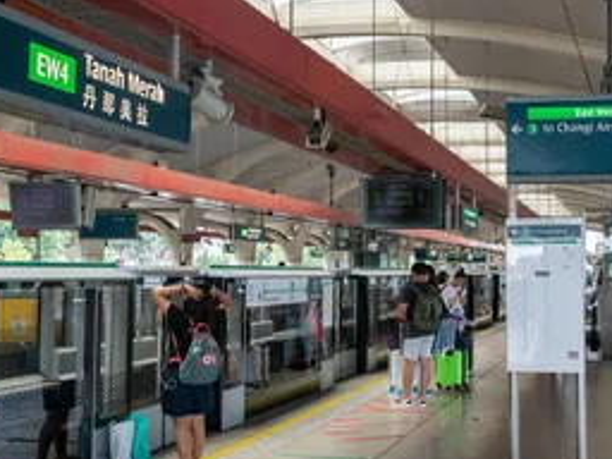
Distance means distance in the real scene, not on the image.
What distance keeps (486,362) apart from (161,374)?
9.31 m

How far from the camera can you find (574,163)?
6990mm

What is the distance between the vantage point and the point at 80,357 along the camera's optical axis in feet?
23.9

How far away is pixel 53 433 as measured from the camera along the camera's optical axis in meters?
7.07

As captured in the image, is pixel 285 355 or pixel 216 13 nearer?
pixel 216 13

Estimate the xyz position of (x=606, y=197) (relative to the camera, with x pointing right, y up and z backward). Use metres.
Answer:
(14.93, 1.60, -45.10)

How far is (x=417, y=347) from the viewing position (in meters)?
10.8

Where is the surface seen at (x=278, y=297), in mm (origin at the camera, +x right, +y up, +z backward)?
(-325, -837, -11529)

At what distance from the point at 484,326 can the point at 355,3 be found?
13386 mm

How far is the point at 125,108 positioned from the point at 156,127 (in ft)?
1.15

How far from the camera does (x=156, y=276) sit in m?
8.86

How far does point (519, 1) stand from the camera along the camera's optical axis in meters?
15.3

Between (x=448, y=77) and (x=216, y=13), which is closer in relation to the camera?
(x=216, y=13)

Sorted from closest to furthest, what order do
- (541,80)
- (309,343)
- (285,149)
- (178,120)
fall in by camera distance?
(178,120), (309,343), (541,80), (285,149)

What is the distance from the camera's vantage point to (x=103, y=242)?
2902 centimetres

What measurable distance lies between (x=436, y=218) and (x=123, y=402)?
6.90 m

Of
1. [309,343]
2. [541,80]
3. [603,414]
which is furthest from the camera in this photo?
[541,80]

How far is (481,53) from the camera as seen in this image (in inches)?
790

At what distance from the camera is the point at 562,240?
7.44 meters

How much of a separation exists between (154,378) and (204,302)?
1.35 m

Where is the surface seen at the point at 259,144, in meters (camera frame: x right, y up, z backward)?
(-1.53, 2.86, -31.34)

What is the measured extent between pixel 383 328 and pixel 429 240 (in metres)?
7.04
